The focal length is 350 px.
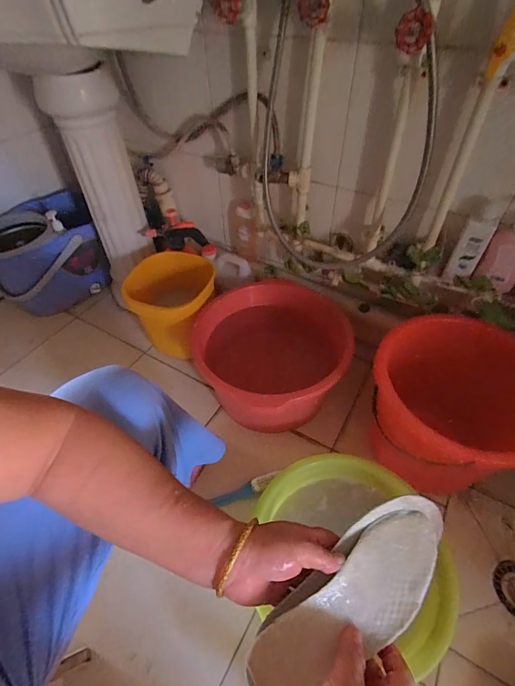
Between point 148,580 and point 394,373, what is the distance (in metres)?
0.607

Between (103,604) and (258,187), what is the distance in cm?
90.5

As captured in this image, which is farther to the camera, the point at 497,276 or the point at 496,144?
the point at 497,276

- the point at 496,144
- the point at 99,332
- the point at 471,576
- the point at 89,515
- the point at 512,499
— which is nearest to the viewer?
the point at 89,515

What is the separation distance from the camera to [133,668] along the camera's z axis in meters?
0.585

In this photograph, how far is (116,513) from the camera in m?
0.294

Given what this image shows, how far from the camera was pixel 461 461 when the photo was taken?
0.538m

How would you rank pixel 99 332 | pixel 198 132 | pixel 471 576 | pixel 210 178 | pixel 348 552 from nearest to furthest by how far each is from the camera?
pixel 348 552 < pixel 471 576 < pixel 198 132 < pixel 210 178 < pixel 99 332

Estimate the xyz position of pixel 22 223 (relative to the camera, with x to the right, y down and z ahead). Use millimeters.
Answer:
(-763, -389, 1136)

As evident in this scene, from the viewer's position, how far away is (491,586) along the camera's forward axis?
65.1cm

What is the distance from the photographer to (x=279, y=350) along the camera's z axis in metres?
0.954

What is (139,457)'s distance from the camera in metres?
0.315

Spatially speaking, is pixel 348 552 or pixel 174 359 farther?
pixel 174 359

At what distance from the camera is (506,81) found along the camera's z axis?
1.602ft

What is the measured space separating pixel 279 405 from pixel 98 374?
14.41 inches

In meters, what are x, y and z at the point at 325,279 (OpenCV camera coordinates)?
(0.173, -0.161, 0.892)

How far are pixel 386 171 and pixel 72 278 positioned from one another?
0.982m

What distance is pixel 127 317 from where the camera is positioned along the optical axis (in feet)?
3.850

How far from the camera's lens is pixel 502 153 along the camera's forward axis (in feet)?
1.882

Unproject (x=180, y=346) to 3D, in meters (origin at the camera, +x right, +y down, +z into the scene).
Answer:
(-0.221, 0.010, 0.999)

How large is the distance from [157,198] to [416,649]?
45.81 inches

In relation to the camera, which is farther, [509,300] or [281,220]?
[281,220]

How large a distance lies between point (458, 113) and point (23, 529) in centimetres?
83.1
